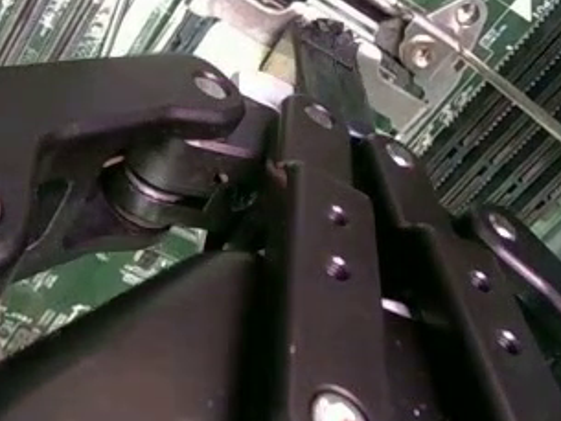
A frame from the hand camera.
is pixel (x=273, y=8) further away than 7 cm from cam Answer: yes
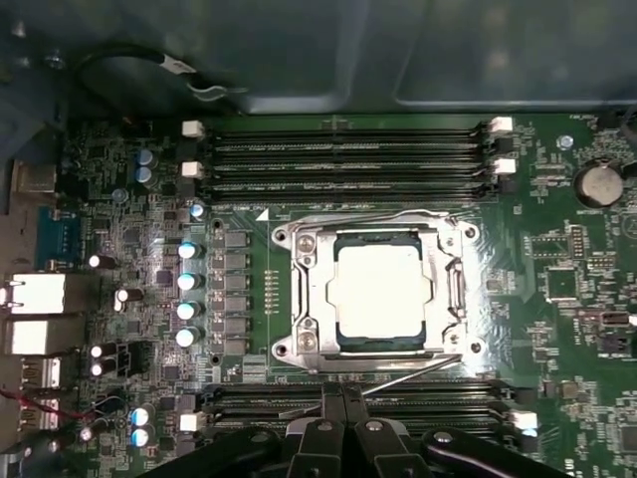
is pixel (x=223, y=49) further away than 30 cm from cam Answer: no
